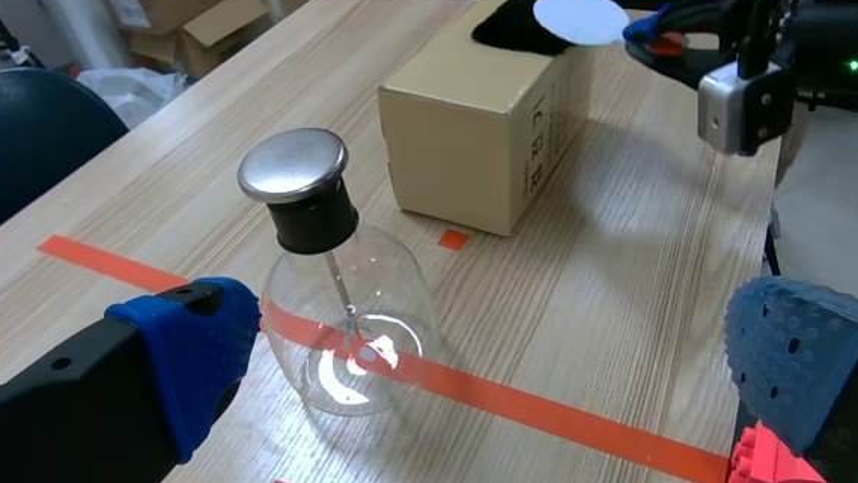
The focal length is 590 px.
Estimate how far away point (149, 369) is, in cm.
8.6
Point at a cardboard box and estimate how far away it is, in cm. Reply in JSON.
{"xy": [479, 121], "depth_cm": 37.2}
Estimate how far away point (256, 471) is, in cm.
32.4
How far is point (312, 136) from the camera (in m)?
0.27
